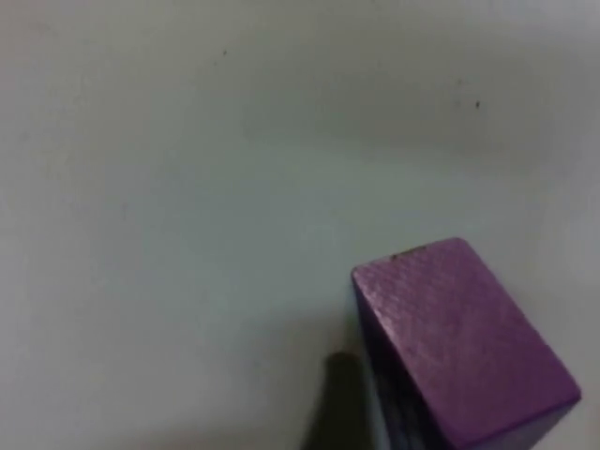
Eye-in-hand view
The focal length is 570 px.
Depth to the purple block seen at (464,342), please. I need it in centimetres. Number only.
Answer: 10
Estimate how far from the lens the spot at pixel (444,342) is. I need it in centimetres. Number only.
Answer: 10
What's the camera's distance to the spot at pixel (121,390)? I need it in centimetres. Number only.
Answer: 11
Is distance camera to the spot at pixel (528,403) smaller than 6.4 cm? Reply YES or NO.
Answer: NO
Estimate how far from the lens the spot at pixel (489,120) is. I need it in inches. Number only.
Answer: 5
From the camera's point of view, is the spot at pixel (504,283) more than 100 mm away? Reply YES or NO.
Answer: YES
